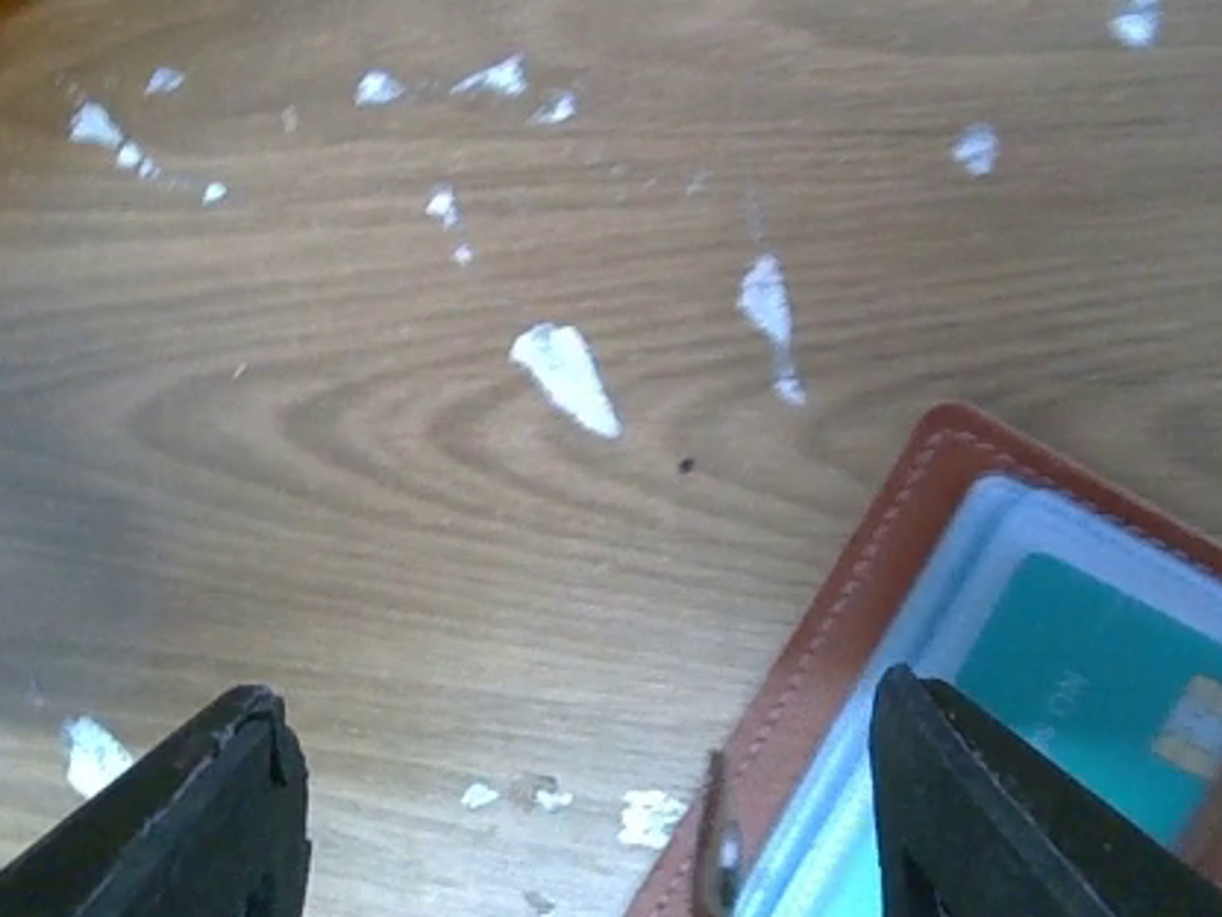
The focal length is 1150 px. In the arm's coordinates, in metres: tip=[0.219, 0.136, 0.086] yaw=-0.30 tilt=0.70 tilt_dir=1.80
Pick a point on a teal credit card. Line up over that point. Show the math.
Teal credit card: pixel (1117, 689)
Going straight down, the gripper lands at: (799, 642)
Gap right in the picture ~ 0.042 m
Gap up in the picture ~ -0.003 m
Picture right, in the arm's axes = (cos(yaw), sin(yaw)) = (cos(-0.30), sin(-0.30)) = (0.955, -0.296)
Picture up, in the arm's axes = (-sin(yaw), cos(yaw)) = (0.296, 0.955)
Move = gap right * picture right + gap up * picture up = 0.042 * (0.955, -0.296) + (-0.003) * (0.296, 0.955) = (0.039, -0.015) m
Goal = tip + move = (0.219, 0.136) + (0.039, -0.015) = (0.258, 0.121) m
Length of the move = sqrt(0.039**2 + (-0.015)**2) = 0.042 m
Lined up already (within 0.02 m)? 0.042 >= 0.02, so no
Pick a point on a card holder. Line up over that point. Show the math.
Card holder: pixel (962, 445)
Going straight down, the gripper lands at: (799, 642)
Gap right in the picture ~ 0.024 m
Gap up in the picture ~ 0.028 m
Picture right, in the arm's axes = (cos(yaw), sin(yaw)) = (cos(-0.30), sin(-0.30)) = (0.955, -0.296)
Picture up, in the arm's axes = (-sin(yaw), cos(yaw)) = (0.296, 0.955)
Move = gap right * picture right + gap up * picture up = 0.024 * (0.955, -0.296) + 0.028 * (0.296, 0.955) = (0.031, 0.020) m
Goal = tip + move = (0.219, 0.136) + (0.031, 0.020) = (0.250, 0.156) m
Length of the move = sqrt(0.031**2 + 0.020**2) = 0.037 m
Lined up already (within 0.02 m)? 0.037 >= 0.02, so no
